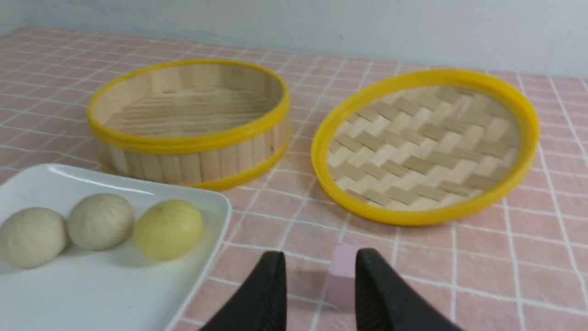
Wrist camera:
(1) Range to the point at (49, 115)?
Solution: 582 millimeters
(2) Range to the point at (121, 80)?
Solution: 525 millimeters
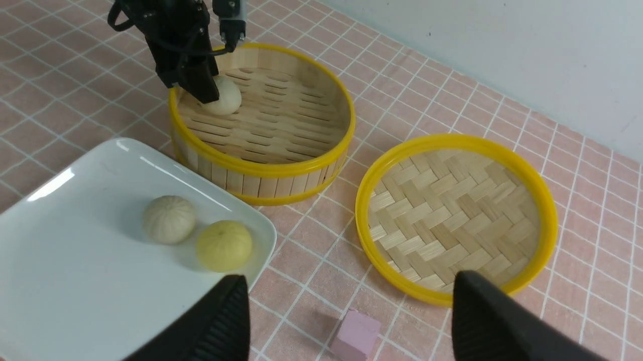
(3) Range to the point at (94, 57)?
Solution: 638 millimeters
(4) Range to the point at (475, 178)?
Solution: 569 millimeters
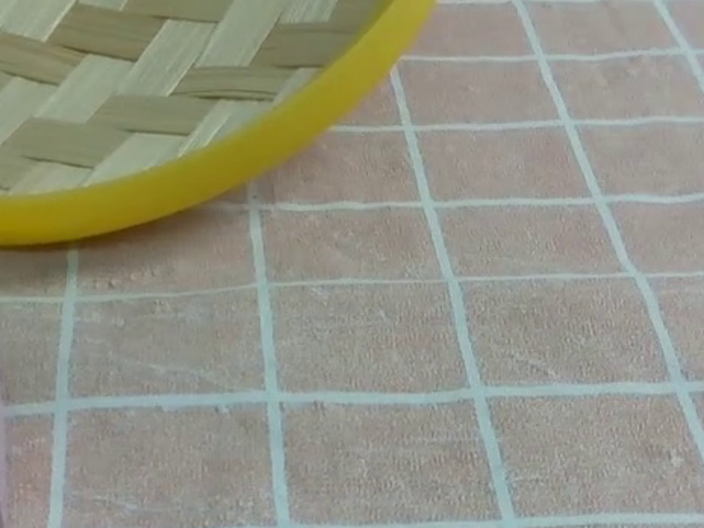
(5) Range to the point at (37, 516)?
Solution: 281 millimeters
(6) Range to the point at (117, 457)?
Solution: 295 millimeters
